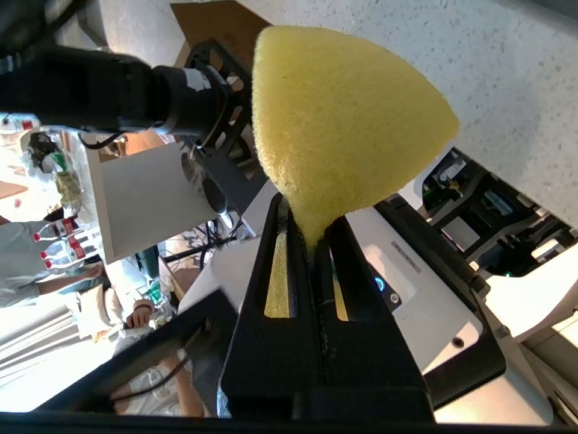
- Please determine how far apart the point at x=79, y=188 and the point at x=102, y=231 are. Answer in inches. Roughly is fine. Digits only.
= 7
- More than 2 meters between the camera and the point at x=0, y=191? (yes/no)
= Yes
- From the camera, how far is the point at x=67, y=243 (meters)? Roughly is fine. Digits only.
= 1.63
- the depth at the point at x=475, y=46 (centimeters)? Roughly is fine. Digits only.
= 28
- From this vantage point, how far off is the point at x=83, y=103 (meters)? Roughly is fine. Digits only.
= 0.38
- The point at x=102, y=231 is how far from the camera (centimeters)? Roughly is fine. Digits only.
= 151
